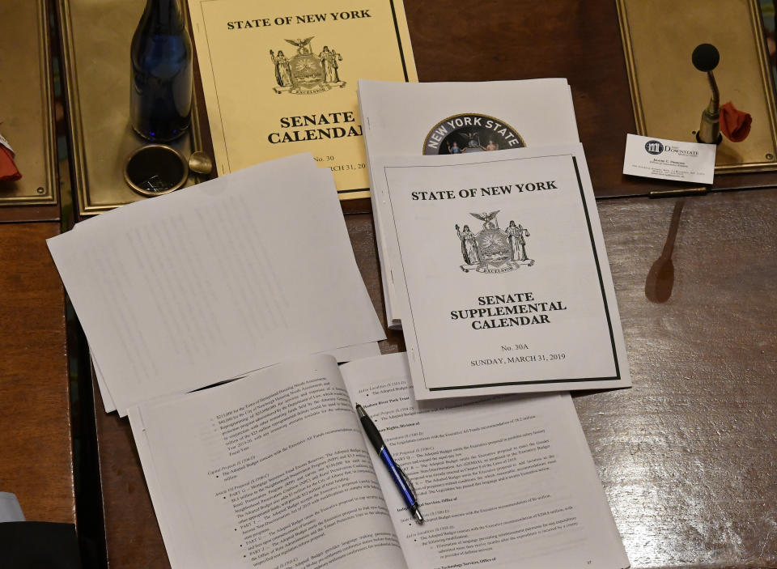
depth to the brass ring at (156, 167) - 1.25 m
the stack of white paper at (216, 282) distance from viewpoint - 1.20 m
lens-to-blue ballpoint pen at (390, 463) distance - 1.15 m
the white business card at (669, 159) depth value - 1.31 m
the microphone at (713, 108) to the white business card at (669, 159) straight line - 0.07 m
